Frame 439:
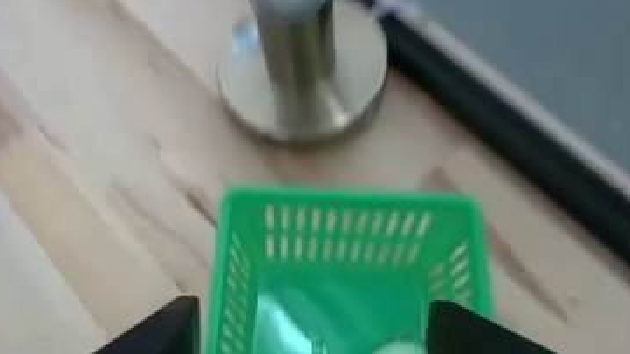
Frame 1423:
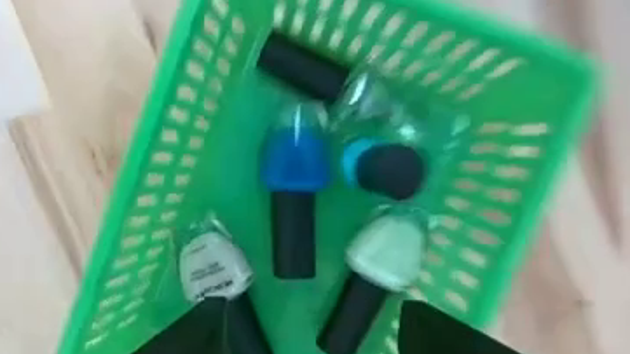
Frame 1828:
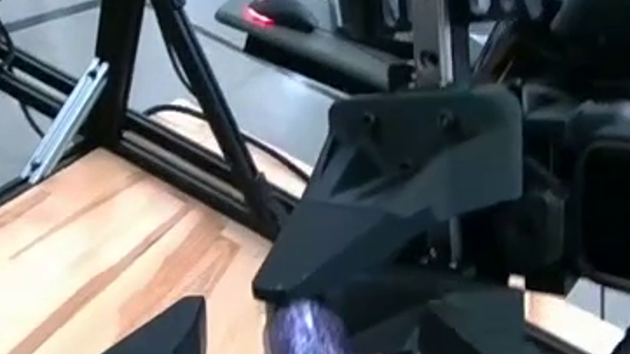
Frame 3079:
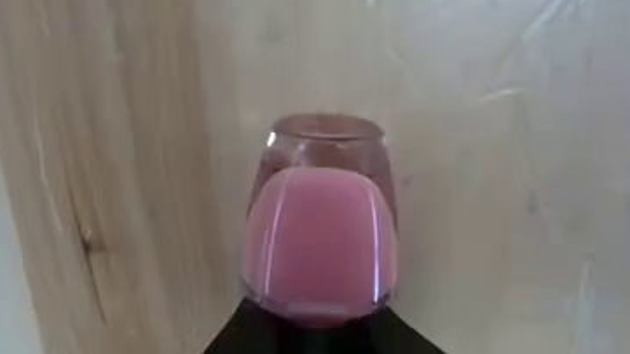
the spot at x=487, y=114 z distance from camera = 0.084m
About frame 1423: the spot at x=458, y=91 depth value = 0.205m
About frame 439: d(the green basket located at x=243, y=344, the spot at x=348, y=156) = 0.126m
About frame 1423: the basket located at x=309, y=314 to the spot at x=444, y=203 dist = 0.065m
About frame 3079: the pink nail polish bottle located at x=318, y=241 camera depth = 0.085m
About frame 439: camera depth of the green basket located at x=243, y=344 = 0.256m
